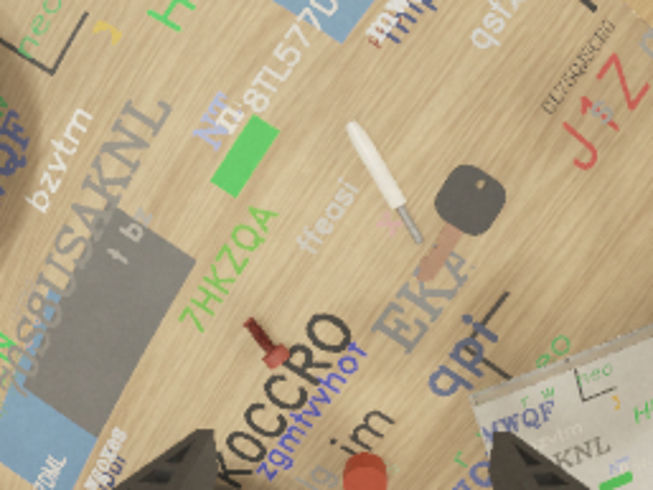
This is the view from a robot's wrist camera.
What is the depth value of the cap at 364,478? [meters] 0.245 m
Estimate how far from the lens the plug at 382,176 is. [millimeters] 225 mm
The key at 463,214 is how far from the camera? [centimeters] 23.0 cm
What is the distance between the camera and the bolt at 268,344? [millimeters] 241 mm
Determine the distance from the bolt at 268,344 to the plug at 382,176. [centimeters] 8.5 cm
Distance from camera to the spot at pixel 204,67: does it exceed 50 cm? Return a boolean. False
